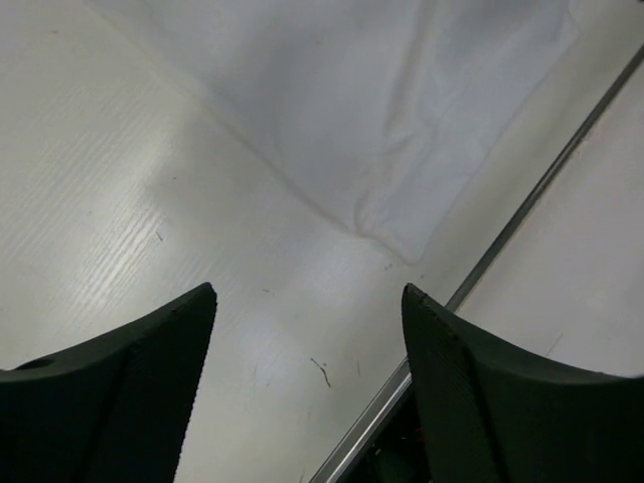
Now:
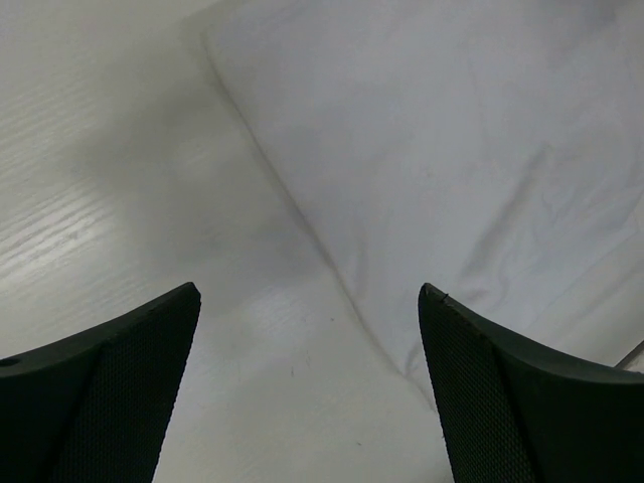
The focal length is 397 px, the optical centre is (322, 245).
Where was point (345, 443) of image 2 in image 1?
[248, 290]
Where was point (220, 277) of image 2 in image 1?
[41, 164]
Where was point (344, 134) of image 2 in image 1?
out of view
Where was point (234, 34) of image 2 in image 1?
out of view
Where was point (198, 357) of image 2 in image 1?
[59, 240]
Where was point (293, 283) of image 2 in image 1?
[113, 151]
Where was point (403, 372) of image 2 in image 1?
[277, 209]
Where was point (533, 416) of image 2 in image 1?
on the gripper
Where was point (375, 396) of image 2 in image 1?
[258, 239]
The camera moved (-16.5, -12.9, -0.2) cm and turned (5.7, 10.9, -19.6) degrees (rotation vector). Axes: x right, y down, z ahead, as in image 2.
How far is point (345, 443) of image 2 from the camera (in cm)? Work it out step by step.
In image 1: (248, 290)
Lens distortion: small
Corrected for the turn = (248, 290) rotated by (-5.7, -10.9, 19.6) degrees = (147, 291)
Shift in x = 147 - 345 = -198 px
Pixels from centre = 147 - 322 = -175 px
Depth = (focal length · move right - pixels from centre · move ahead) / shift = (397 · (-16.5) - (-175) · (-0.2)) / (-198) = (-6550.5 - 35) / (-198) = -6585.5 / (-198) = 33.3 cm
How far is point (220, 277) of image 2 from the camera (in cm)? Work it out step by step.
In image 1: (41, 164)
Lens distortion: small
Corrected for the turn = (41, 164) rotated by (-5.7, -10.9, 19.6) degrees = (-33, 79)
Shift in x = -33 - 220 = -253 px
Pixels from centre = -33 - 322 = -355 px
Depth = (focal length · move right - pixels from centre · move ahead) / shift = (397 · (-16.5) - (-355) · (-0.2)) / (-253) = (-6550.5 - 71) / (-253) = -6621.5 / (-253) = 26.2 cm
